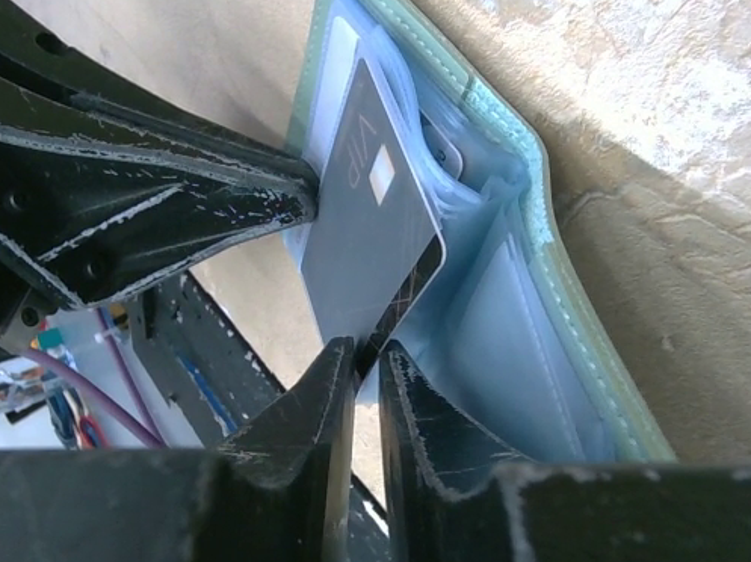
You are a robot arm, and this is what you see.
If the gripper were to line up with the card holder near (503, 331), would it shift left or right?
For the card holder near (503, 331), it's right.

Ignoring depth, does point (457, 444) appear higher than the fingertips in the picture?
No.

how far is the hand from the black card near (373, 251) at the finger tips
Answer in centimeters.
I estimate 2.7 cm.

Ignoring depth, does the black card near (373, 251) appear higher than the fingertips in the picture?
Yes.

